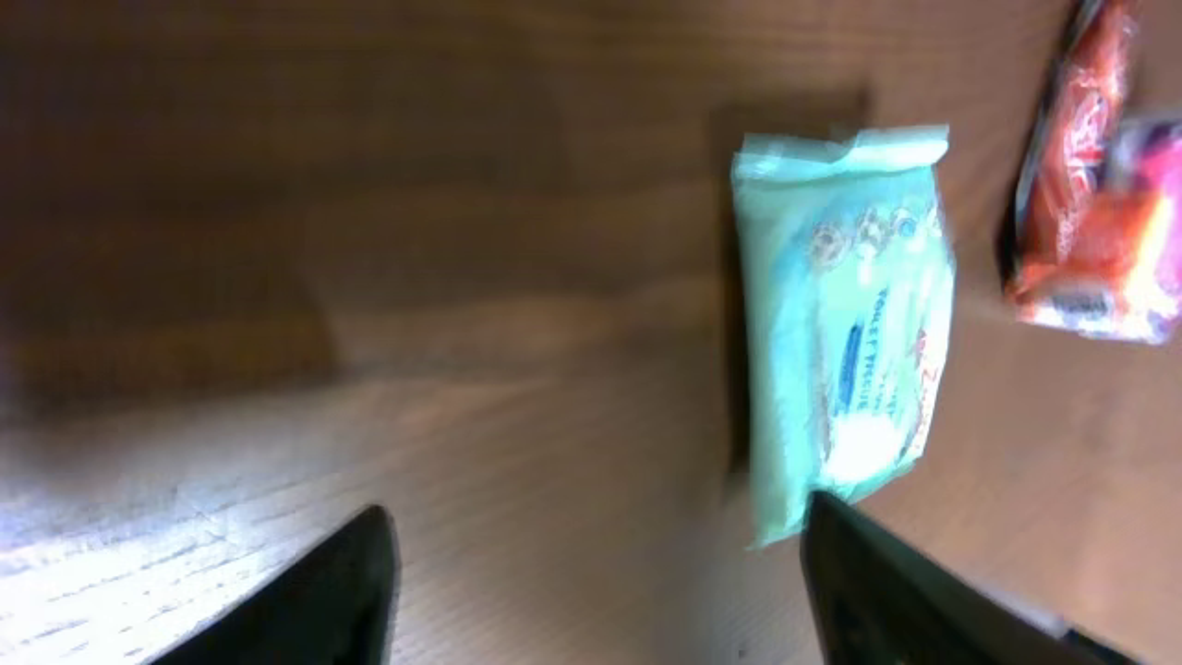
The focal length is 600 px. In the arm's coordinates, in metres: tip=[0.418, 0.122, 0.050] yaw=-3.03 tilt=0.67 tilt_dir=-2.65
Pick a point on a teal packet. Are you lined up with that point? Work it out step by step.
Teal packet: at (846, 252)
Going straight down, the gripper lands at: (441, 439)
Offset right in the image ≈ 0.127 m
Offset up in the image ≈ 0.041 m
Image right, in the arm's axes = (cos(yaw), sin(yaw)) = (cos(-3.03), sin(-3.03)) = (-0.994, -0.111)
Image up, in the arm's axes = (-sin(yaw), cos(yaw)) = (0.111, -0.994)
Move = offset right × image right + offset up × image up = 0.127 × (-0.994, -0.111) + 0.041 × (0.111, -0.994) = (-0.122, -0.055) m
Target = tip + move = (0.418, 0.122) + (-0.122, -0.055) = (0.296, 0.067) m
Distance to move = √((-0.122)² + (-0.055)²) = 0.134 m
Lined up (within 0.02 m)? 0.134 ≥ 0.02, so no
